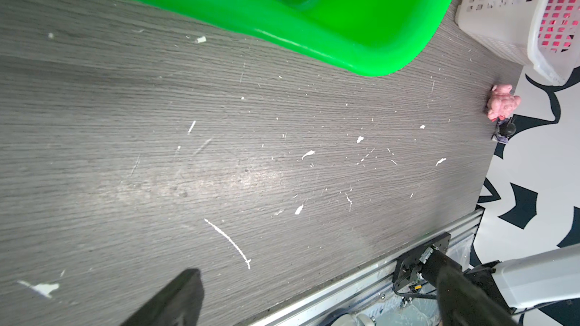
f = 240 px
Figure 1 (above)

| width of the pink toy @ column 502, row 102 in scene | 2.4 inches |
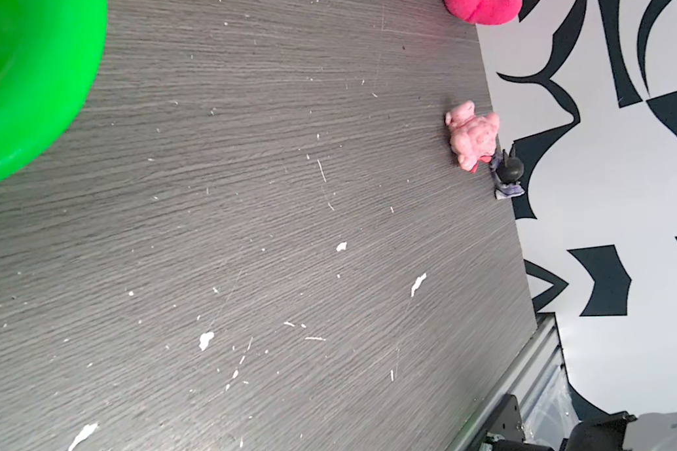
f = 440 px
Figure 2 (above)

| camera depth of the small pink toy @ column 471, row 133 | 18.6 inches |
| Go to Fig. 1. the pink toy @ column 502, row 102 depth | 18.5 inches |
